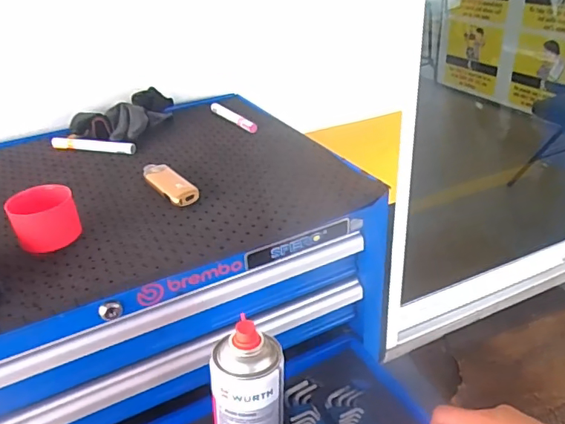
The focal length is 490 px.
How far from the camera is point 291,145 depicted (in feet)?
2.32

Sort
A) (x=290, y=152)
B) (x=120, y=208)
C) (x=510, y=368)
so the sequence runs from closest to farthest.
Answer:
(x=120, y=208) → (x=290, y=152) → (x=510, y=368)

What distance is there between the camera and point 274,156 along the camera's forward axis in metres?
0.68

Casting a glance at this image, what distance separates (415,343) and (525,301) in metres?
0.51

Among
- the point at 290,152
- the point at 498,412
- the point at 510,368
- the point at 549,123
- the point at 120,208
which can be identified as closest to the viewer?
the point at 498,412

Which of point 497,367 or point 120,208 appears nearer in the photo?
point 120,208

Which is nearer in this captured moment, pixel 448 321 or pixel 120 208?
pixel 120 208

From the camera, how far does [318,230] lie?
21.74 inches

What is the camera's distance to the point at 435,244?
7.051ft

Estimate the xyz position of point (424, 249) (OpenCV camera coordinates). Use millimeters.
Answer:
(625, 167, 2157)

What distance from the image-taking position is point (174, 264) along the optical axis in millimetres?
486

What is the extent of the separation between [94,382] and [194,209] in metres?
0.25

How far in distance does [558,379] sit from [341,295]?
115.4 cm

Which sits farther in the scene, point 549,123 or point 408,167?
point 549,123

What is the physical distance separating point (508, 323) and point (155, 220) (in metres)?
1.48

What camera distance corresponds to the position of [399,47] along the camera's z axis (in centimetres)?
112.7

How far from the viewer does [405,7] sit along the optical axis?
108.7 cm

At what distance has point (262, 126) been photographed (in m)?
0.77

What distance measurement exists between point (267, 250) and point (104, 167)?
0.29 meters

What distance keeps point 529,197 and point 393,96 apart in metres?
1.40

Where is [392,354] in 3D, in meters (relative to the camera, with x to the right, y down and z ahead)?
(0.341, 0.443, 1.515)

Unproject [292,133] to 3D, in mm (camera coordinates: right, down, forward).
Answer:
(15, -117, 729)

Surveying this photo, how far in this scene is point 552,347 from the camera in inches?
61.71
